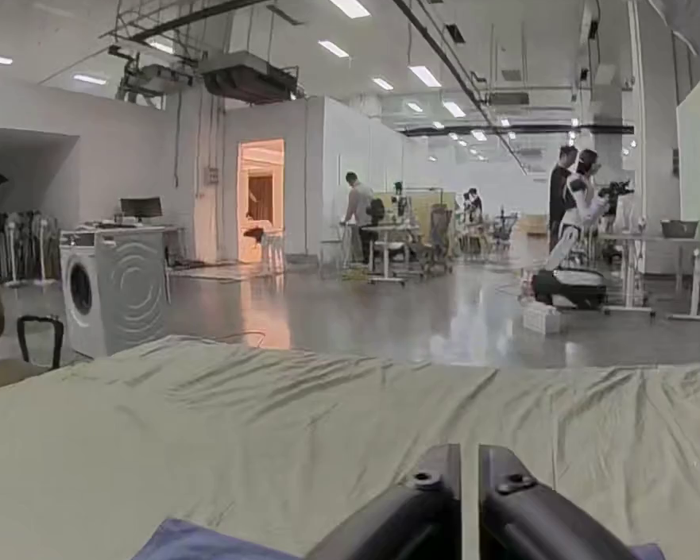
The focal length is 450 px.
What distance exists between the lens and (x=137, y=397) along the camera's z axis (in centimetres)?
103.6

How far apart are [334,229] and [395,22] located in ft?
12.320

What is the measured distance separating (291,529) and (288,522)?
0.019 m

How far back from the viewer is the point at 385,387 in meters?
1.099

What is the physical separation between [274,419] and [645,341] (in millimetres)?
2862

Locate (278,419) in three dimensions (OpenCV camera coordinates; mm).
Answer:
(-159, 290, 926)

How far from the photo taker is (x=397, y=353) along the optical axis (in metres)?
3.053

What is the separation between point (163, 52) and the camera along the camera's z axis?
6.543 m

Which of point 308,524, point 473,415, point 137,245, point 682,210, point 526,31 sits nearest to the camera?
point 308,524

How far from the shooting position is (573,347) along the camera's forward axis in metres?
2.816

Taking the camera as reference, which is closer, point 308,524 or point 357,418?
point 308,524

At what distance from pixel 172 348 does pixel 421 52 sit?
24.492 feet

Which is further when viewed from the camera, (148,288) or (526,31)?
(526,31)

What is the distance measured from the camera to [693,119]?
317.0 centimetres

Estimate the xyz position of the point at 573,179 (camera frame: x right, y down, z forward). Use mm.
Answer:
(2100, -966, 3848)

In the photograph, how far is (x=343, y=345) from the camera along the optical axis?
3285 mm

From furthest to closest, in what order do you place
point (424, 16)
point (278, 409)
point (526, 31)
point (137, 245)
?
point (526, 31) > point (424, 16) > point (137, 245) > point (278, 409)

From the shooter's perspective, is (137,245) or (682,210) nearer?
(137,245)

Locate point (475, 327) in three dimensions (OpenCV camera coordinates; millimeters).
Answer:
(1016, 398, 3579)

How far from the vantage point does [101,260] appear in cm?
260.9

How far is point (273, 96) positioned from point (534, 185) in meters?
4.754

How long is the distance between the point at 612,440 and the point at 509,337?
263.0cm

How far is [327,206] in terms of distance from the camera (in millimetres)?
7438
